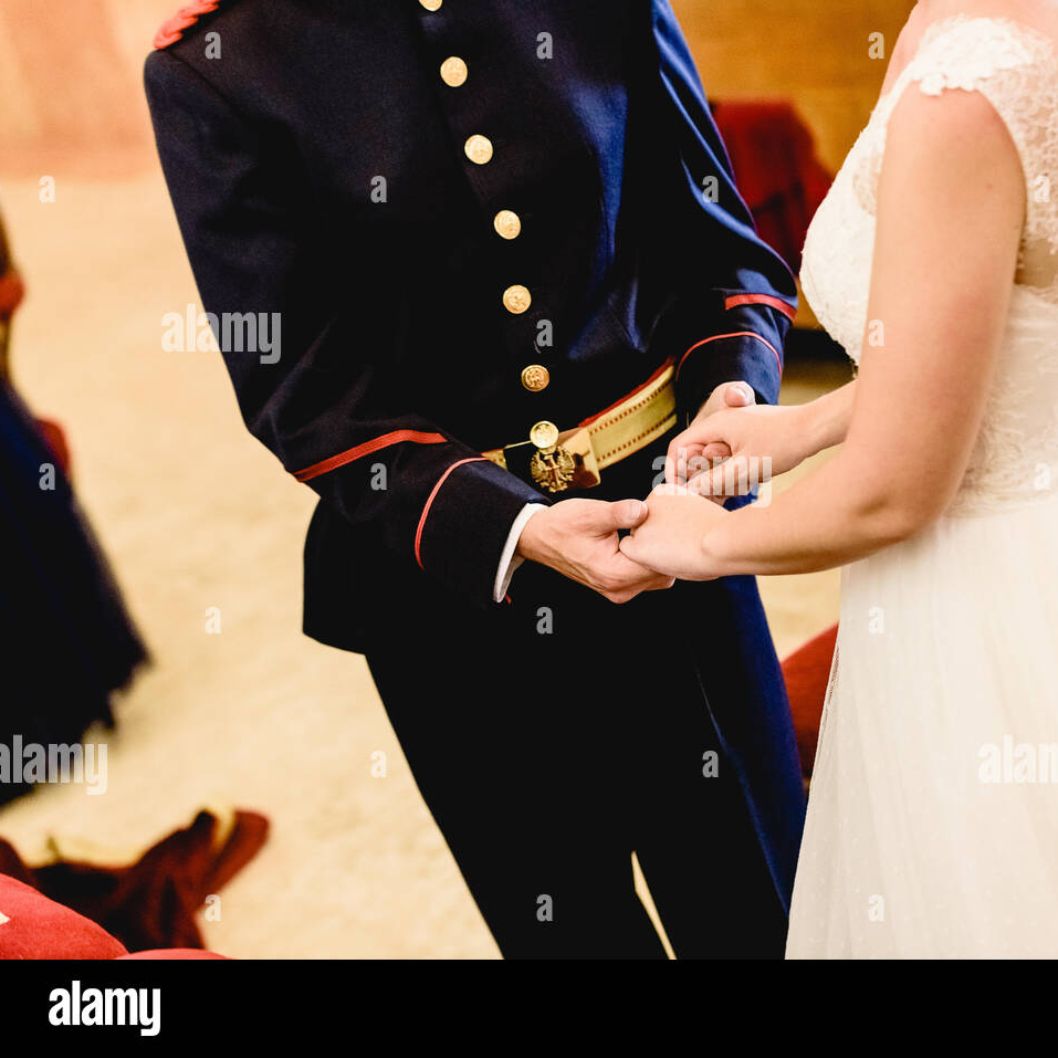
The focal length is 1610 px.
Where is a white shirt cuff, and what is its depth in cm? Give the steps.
Position in the image: (512, 552)
Opposite edges: (494, 601), (530, 503)
Size in pixels = sqrt((530 - 494)**2 + (601 - 503)**2) = 104 px
True size ~ 8.4 cm
Depth = focal length * true size / size in pixels = 1610 * 8.4 / 104 = 130.0 cm
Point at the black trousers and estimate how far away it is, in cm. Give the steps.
Position in the image: (580, 775)
Opposite edges: (448, 617), (732, 956)
Size in pixels = sqrt((732 - 448)**2 + (956 - 617)**2) = 442 px
True size ~ 39.5 cm
Depth = focal length * true size / size in pixels = 1610 * 39.5 / 442 = 143.9 cm
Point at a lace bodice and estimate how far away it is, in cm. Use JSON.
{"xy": [1053, 266], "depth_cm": 106.5}
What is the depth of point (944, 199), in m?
0.992
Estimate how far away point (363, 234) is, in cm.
129.0
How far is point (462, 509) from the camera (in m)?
1.293
